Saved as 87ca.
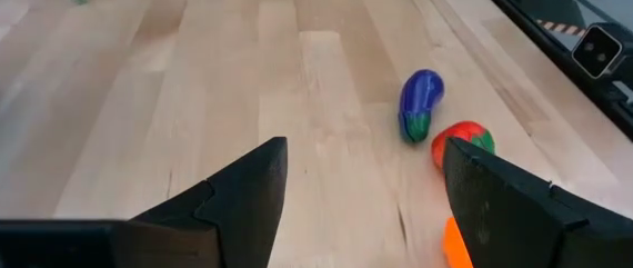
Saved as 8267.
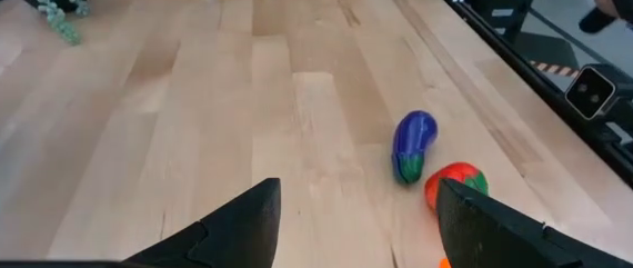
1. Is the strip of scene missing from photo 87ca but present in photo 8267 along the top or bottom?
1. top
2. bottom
1.
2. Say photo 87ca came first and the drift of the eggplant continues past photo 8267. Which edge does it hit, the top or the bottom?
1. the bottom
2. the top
1.
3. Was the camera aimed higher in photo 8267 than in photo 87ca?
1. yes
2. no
1.
